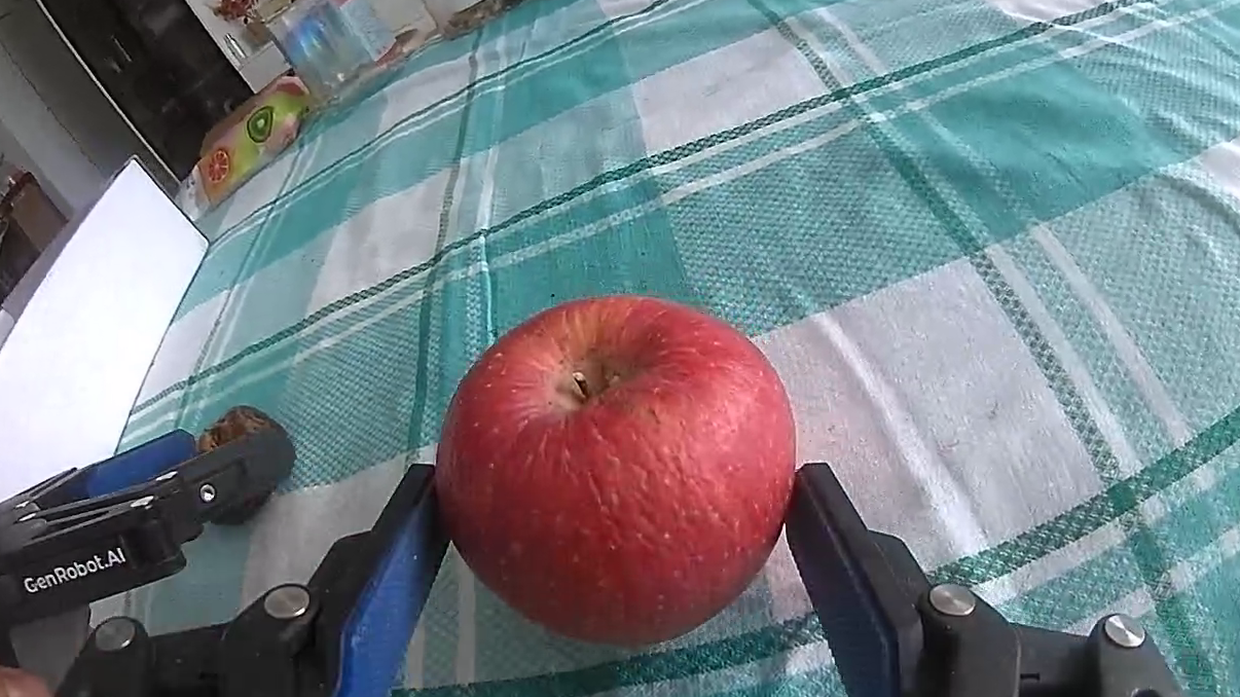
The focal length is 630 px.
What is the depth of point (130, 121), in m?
2.621
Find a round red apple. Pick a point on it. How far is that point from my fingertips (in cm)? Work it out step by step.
Where the fingertips would meet: at (620, 485), depth ≈ 12.9 cm
Round red apple: at (615, 468), depth ≈ 9.1 cm
Ahead = object depth - fingertip depth = 9.1 - 12.9 = -3.8 cm
Right of the fingertips ≈ -0.1 cm
Down from the fingertips ≈ -1.4 cm
Total distance = √(ahead² + right² + down²) = √((-3.8)² + (-0.1)² + (-1.4)²) = 4.1 cm
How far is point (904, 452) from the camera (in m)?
0.128
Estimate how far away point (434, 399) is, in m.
0.201
